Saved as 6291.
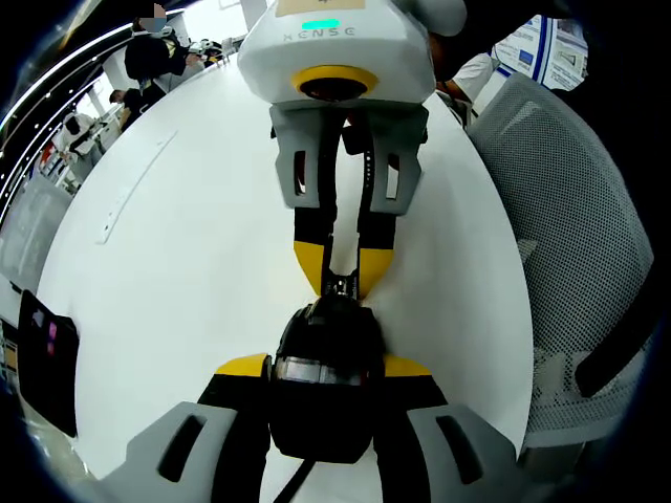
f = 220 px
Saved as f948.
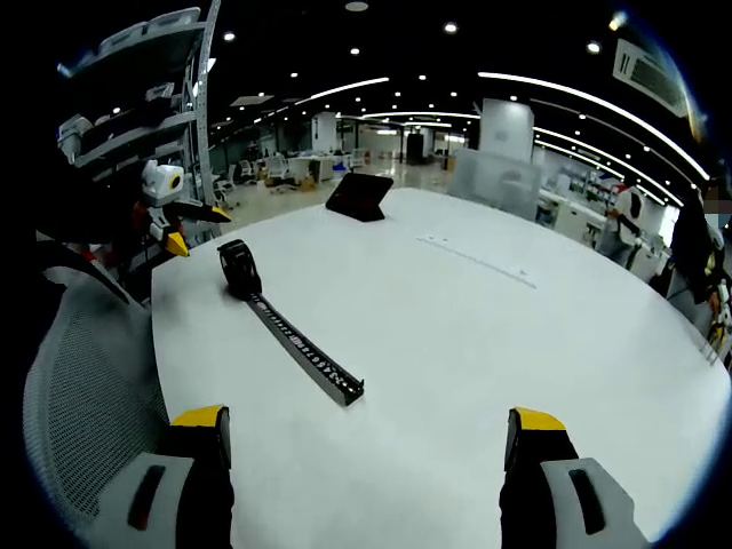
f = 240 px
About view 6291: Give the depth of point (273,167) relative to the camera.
Maybe 9.9 inches.

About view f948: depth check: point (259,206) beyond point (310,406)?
yes

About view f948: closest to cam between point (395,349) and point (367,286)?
Point (395,349) is closest.

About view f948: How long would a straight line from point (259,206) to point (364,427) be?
Roughly 153.8 inches in a straight line.

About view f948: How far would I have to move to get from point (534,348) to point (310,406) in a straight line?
Approximately 11.4 inches.

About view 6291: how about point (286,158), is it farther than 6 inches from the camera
no

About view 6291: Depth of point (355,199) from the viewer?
Roughly 8.5 inches.

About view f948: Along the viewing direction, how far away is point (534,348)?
The depth is 10.5 inches.

